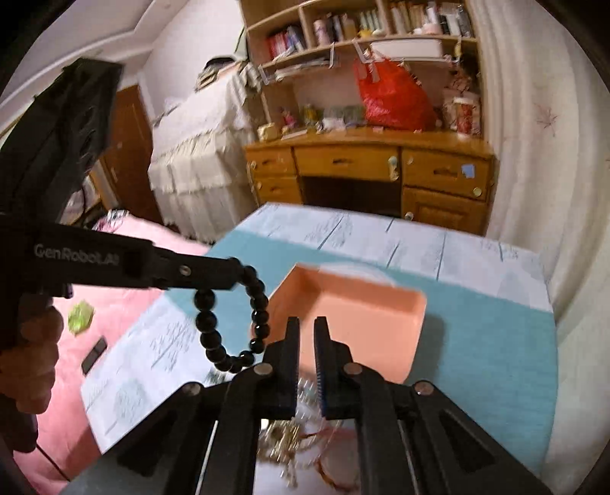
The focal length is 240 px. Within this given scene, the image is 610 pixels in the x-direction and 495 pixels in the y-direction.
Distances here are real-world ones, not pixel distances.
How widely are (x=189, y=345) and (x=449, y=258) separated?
42.8 centimetres

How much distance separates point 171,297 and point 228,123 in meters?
1.186

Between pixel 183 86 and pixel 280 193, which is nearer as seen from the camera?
pixel 280 193

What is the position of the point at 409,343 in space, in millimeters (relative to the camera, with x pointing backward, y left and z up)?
(-241, -120, -95)

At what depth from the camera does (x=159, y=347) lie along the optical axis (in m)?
0.305

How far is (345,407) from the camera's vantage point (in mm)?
66

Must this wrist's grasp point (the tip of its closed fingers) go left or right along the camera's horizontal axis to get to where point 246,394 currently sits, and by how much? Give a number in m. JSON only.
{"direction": "left", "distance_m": 0.020}

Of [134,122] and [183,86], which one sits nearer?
[183,86]

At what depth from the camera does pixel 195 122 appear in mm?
1281

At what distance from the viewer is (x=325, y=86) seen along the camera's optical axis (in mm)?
1144

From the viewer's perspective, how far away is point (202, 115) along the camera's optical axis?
122.2 cm

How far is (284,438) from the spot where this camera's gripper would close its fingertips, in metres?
0.147

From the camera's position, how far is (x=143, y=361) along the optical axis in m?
0.286

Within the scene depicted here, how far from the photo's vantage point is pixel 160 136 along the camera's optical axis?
1.686 metres

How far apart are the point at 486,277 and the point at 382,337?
20.0 cm

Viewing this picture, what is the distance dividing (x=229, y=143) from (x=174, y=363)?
1.258 meters

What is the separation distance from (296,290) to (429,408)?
10.68 inches

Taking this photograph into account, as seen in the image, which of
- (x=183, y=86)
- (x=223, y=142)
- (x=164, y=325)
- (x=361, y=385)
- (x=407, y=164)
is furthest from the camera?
(x=183, y=86)

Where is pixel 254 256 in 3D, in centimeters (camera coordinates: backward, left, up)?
(-43.9, 9.8, 1.1)

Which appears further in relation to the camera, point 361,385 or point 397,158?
point 397,158

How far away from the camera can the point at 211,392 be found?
0.069 m

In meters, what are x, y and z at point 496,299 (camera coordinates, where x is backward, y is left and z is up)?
(-0.247, -0.270, -0.053)

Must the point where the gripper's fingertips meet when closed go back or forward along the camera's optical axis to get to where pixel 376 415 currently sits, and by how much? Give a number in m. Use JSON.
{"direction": "back", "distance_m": 0.074}

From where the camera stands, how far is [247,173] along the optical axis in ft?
4.327

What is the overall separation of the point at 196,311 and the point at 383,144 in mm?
793

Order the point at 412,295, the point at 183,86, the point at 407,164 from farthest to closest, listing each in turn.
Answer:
the point at 183,86, the point at 407,164, the point at 412,295

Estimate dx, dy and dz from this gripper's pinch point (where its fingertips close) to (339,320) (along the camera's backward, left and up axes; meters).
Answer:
(-0.159, -0.041, -0.038)
